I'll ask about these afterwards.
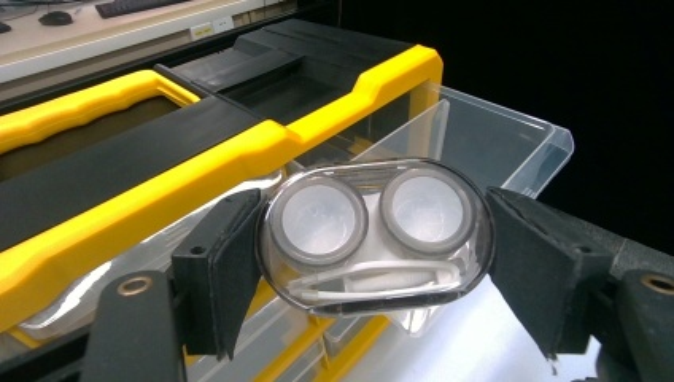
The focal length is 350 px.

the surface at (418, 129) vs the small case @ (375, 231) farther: The surface at (418, 129).
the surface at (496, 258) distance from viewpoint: 9.1 cm.
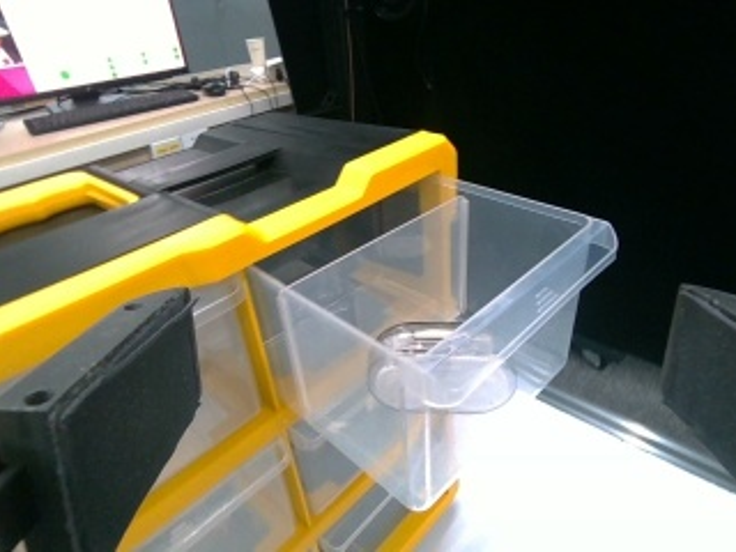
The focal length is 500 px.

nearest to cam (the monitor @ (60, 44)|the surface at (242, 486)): The surface at (242, 486).
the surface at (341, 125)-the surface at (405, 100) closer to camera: The surface at (341, 125).
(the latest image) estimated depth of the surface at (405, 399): 15.8 cm.
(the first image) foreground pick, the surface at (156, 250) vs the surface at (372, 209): The surface at (372, 209).
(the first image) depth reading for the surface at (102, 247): 12.7 cm.
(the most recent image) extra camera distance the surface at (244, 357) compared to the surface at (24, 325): 7.6 cm.
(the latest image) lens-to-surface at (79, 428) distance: 6.1 cm.
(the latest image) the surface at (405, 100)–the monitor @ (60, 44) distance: 94.3 cm.
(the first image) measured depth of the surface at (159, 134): 17.2 cm.
